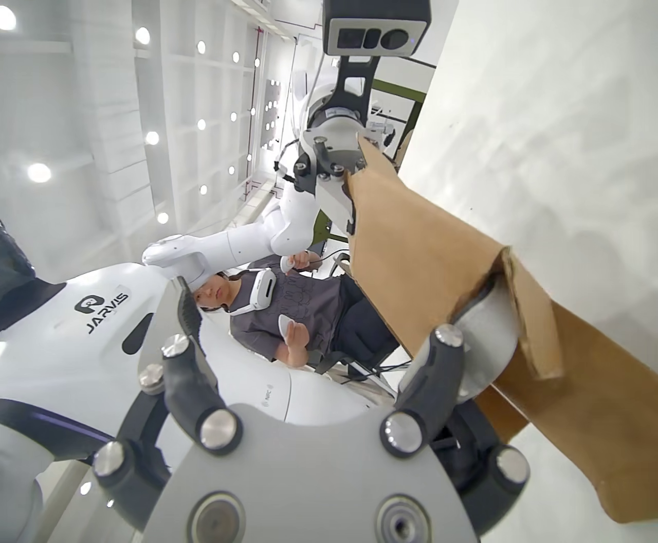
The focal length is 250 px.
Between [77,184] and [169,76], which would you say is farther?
[169,76]

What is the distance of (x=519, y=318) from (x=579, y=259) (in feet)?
0.463

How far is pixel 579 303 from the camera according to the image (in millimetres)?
153

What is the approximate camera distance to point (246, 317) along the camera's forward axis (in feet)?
3.009

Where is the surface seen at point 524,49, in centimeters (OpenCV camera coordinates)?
(21.7, -22.9, 23.8)

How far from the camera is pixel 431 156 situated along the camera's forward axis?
0.447 m

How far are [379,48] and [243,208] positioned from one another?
6801 mm

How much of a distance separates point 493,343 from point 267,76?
7593 mm

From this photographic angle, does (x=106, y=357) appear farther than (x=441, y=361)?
Yes

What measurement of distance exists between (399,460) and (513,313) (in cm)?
6.0

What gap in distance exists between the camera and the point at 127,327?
1.084 feet

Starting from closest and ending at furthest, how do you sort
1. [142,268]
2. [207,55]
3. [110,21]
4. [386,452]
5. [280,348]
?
1. [386,452]
2. [142,268]
3. [280,348]
4. [110,21]
5. [207,55]

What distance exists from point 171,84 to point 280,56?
282.8cm

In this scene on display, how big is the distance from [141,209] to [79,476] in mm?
4472

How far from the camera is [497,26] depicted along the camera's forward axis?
0.288 m

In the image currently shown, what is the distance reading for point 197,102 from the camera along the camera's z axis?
4855 mm

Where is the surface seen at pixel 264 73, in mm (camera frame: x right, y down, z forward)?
(-1505, -4637, 5907)

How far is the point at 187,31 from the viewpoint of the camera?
413.8 cm

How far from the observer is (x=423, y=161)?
477 millimetres

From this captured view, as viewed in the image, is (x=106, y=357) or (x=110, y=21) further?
(x=110, y=21)

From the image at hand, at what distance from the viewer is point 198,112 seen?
194.78 inches

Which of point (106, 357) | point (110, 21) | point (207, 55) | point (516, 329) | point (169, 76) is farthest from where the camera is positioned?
point (207, 55)

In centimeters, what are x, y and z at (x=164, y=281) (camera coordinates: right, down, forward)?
(-28.3, 3.9, 42.4)
